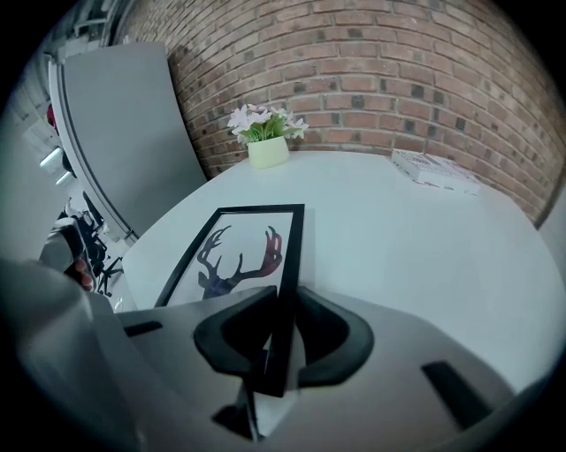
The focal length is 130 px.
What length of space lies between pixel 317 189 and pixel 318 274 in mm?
169

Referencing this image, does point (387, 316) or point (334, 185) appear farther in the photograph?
point (334, 185)

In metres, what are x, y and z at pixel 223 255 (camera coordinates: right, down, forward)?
(-0.077, 0.039, 0.148)

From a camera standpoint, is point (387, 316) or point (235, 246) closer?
point (387, 316)

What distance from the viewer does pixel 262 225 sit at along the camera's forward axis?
6.74 inches

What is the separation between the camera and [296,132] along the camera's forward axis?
0.37m

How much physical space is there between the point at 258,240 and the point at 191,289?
0.330ft

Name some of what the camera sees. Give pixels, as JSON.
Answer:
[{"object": "grey panel", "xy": [125, 133]}, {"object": "white booklet", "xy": [433, 169]}]

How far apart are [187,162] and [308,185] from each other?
69.3 cm

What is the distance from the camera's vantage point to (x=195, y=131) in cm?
57.5

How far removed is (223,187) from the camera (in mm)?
321

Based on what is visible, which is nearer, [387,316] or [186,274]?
[387,316]

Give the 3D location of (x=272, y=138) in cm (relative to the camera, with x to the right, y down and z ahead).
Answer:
(-4.5, -25.8, 36.3)

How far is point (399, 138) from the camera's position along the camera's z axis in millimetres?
318

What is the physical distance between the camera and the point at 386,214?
0.565 ft

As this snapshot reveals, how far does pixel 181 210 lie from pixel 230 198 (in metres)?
0.13

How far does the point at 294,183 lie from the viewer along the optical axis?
27.7 cm

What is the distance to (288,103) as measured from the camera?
0.38 metres
